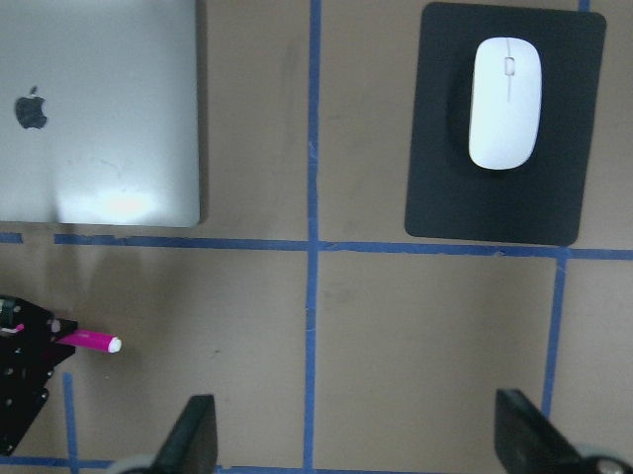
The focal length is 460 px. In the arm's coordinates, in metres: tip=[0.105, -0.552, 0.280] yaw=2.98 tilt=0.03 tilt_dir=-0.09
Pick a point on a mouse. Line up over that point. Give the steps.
Mouse: at (506, 74)
Going straight down, the gripper lands at: (339, 269)
Error right in the picture ≈ 0.143 m
Error up in the picture ≈ 0.171 m
Picture right, in the arm's axes = (cos(yaw), sin(yaw)) = (cos(2.98), sin(2.98)) = (-0.987, 0.161)
Picture up, in the arm's axes = (-sin(yaw), cos(yaw)) = (-0.161, -0.987)
Move = error right × picture right + error up × picture up = 0.143 × (-0.987, 0.161) + 0.171 × (-0.161, -0.987) = (-0.169, -0.146) m
Target = tip + move = (0.105, -0.552) + (-0.169, -0.146) = (-0.064, -0.698) m
Distance to move = √((-0.169)² + (-0.146)²) = 0.223 m
Already lined up (within 0.02 m)? 0.223 ≥ 0.02, so no
